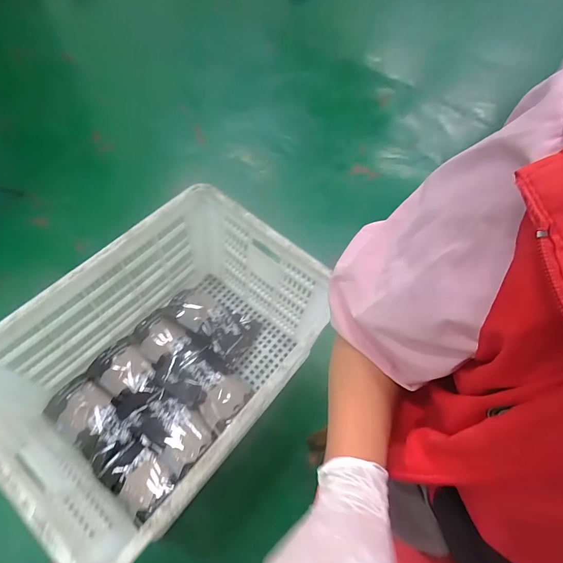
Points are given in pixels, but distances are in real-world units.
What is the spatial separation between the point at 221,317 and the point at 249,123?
36.29 inches

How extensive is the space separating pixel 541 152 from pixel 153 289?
811 millimetres

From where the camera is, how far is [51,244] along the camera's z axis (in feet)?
3.746

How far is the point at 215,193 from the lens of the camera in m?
0.749

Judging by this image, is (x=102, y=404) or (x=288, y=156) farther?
(x=288, y=156)

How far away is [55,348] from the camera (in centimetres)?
66.7

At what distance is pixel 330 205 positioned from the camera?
1298 mm

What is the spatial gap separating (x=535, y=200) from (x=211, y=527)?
0.840 m

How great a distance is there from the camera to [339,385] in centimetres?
34.1

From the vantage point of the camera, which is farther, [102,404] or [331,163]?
[331,163]

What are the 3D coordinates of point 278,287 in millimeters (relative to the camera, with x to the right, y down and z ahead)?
(-9, 14, 834)

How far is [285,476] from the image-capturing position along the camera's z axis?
0.803 metres

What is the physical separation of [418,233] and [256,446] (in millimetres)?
724

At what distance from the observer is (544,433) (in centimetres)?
17.6

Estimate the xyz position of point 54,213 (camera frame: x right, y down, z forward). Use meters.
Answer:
(-0.814, -0.243, 1.150)

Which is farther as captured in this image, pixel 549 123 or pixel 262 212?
pixel 262 212

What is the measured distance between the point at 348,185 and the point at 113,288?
2.991 feet

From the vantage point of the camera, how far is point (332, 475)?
9.85 inches

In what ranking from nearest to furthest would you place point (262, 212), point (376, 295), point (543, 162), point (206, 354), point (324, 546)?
point (543, 162), point (324, 546), point (376, 295), point (206, 354), point (262, 212)

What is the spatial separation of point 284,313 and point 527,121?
771 millimetres

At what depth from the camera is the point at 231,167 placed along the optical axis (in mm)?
1324

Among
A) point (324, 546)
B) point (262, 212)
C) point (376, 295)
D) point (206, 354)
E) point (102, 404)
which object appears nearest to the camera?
point (324, 546)

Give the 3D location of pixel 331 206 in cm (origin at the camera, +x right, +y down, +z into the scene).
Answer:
(18.2, -28.2, 129.9)
